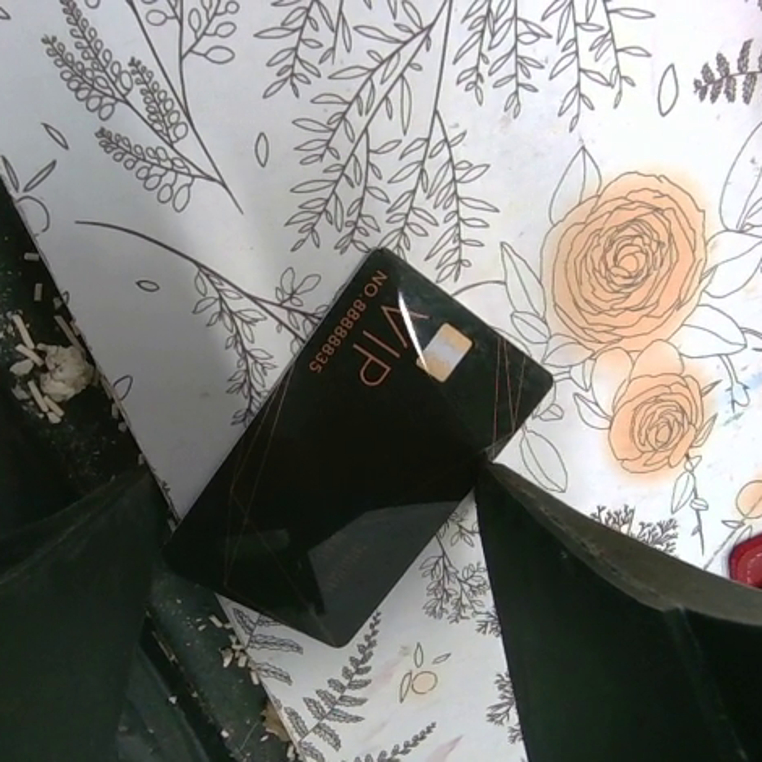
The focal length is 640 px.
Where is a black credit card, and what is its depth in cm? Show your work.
Location: (363, 449)
Edge pixels: (244, 604), (468, 310)
Size in pixels = √((468 - 244)² + (604 - 310)²) = 370 px
Actual size ≈ 8.5 cm
Depth = focal length × actual size / size in pixels = 640 × 8.5 / 370 = 14.7 cm
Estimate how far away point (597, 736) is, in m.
0.08
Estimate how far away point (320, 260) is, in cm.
12.8
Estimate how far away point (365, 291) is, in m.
0.13
